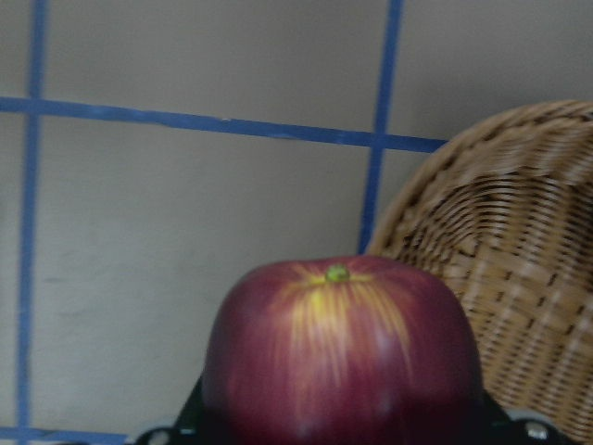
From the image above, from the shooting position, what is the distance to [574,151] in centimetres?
25.4

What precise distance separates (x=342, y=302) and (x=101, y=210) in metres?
0.208

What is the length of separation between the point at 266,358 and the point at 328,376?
0.73 inches

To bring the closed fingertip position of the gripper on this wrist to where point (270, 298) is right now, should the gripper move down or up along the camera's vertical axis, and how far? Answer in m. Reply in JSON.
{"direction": "up", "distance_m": 0.032}

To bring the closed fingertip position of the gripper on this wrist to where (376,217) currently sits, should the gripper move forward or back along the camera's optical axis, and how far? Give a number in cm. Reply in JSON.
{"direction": "forward", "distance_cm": 13.5}

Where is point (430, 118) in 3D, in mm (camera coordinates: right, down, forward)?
(88, -70, 288)

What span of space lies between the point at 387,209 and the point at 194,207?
12.7 cm

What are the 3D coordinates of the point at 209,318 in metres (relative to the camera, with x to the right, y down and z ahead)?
(-0.061, 0.066, 0.298)

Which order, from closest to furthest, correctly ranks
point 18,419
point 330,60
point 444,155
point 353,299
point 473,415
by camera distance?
point 473,415
point 353,299
point 444,155
point 330,60
point 18,419

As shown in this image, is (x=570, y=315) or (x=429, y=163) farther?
(x=570, y=315)

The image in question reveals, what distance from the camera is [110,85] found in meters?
0.271

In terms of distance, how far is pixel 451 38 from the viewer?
0.922 ft

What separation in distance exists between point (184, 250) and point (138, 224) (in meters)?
0.035

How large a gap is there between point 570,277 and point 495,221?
69mm

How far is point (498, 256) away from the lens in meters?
0.293

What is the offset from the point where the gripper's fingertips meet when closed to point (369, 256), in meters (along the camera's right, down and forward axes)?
(0.017, -0.044, 0.016)

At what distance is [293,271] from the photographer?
162 millimetres

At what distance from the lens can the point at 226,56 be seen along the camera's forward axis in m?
0.273

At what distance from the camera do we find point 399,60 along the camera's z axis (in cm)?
28.1

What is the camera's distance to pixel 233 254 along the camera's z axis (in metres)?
0.292

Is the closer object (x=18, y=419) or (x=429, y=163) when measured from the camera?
(x=429, y=163)

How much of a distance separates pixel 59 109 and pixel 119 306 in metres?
0.133

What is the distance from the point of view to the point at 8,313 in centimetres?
28.7

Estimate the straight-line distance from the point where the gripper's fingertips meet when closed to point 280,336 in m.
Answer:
0.045

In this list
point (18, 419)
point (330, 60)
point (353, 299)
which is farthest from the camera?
point (18, 419)

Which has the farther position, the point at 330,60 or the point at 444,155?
the point at 330,60

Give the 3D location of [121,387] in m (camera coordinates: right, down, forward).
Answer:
(-0.123, 0.116, 0.300)
